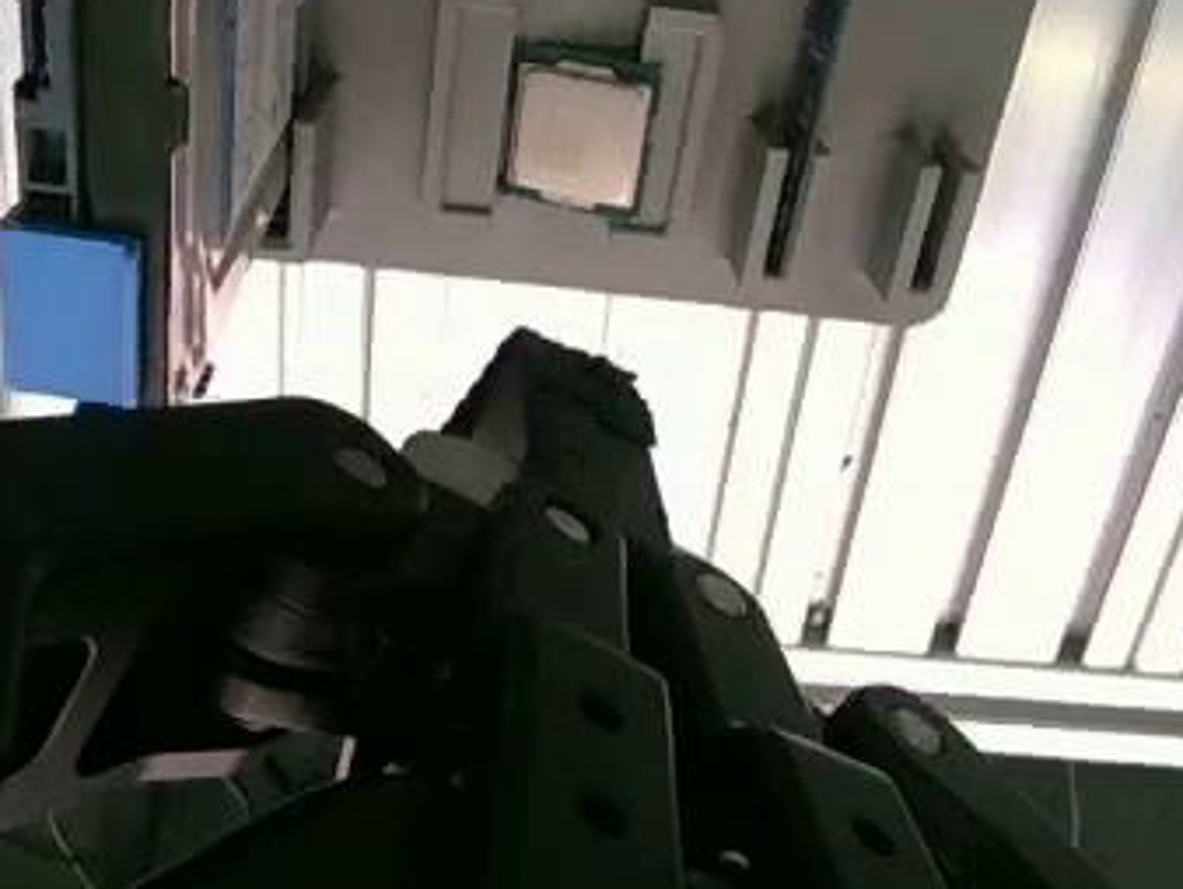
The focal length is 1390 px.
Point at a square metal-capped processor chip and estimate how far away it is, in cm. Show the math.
Pixel: (579, 110)
Edges: (571, 205), (587, 59)
Span in pixels = √((587 - 571)² + (205 - 59)²) = 147 px
Actual span ≈ 3.5 cm
Distance from the camera = focal length · actual span / span in pixels = 1390 · 3.5 / 147 = 33.1 cm
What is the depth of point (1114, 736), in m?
0.442
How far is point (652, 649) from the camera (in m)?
0.124
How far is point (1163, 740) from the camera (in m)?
0.442
